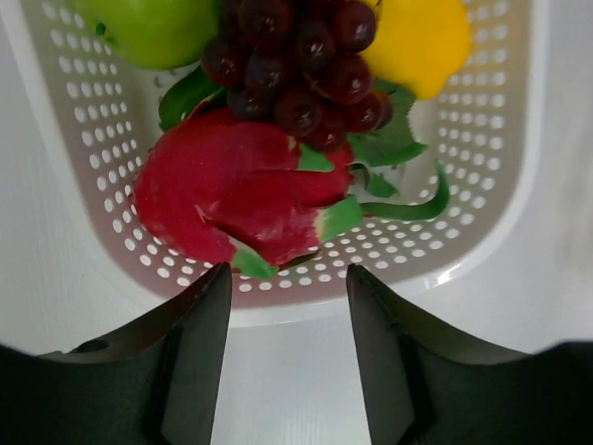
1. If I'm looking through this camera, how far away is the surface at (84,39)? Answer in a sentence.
I'd estimate 0.203 m.
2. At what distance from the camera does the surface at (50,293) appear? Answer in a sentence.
It's roughly 0.279 m from the lens.
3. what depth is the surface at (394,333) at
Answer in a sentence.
The depth is 0.084 m.
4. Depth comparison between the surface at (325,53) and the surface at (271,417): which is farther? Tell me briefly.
Probably the surface at (271,417).
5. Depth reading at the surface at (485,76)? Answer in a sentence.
It's 0.220 m away.
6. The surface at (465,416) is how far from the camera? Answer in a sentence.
It's 0.055 m away.
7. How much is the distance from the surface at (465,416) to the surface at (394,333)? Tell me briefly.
~0.029 m
